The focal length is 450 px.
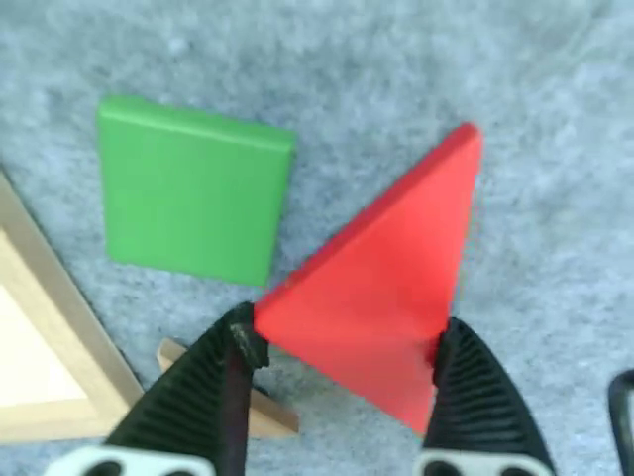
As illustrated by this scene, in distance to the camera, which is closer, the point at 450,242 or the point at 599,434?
the point at 450,242

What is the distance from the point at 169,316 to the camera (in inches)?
4.69

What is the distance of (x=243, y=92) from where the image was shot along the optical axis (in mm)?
86

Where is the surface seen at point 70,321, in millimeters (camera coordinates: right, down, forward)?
(-63, 20, 110)

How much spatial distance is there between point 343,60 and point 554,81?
4.0cm

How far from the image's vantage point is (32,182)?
0.098 m

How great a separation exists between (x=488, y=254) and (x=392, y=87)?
4.6 centimetres

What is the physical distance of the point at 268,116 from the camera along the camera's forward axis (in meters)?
0.088

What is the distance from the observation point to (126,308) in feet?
0.388

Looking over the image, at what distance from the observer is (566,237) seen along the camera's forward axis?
10.3cm

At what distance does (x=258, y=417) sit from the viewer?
0.127 m

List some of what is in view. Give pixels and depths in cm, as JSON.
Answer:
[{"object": "green square", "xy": [192, 188], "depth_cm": 8.6}, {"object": "brown triangle", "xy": [265, 409], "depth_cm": 13.0}, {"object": "red triangle", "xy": [381, 289], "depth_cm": 10.0}]

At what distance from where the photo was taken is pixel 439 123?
88 mm

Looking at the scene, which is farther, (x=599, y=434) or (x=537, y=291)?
(x=599, y=434)

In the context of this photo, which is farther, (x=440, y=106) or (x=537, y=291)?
(x=537, y=291)

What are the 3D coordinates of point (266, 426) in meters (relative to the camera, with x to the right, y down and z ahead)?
(-0.018, 0.054, 0.129)

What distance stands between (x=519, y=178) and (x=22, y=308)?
118 mm

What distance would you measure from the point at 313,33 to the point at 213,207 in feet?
0.123
